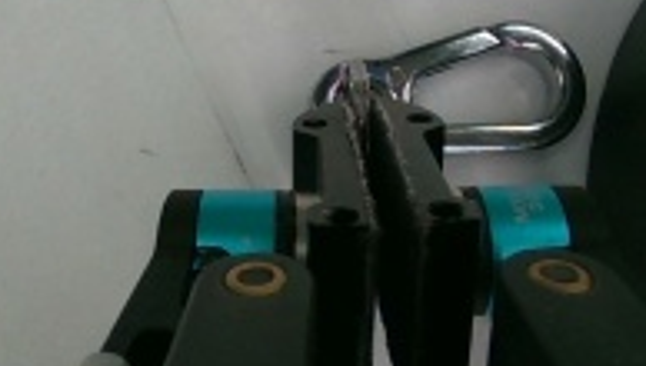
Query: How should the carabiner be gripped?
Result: Close the jaws firmly on its metal rim, since the smooth surface could slip.
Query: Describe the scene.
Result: A black gripper with teal bands on its joints reaches over a pale surface. A shiny silver carabiner is at the tips of its jaws. A dark shape is partly visible at the right edge.
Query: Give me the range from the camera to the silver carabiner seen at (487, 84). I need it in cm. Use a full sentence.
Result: The silver carabiner seen at (487, 84) is at a depth of 13 centimetres.
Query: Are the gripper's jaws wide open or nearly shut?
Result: Nearly shut
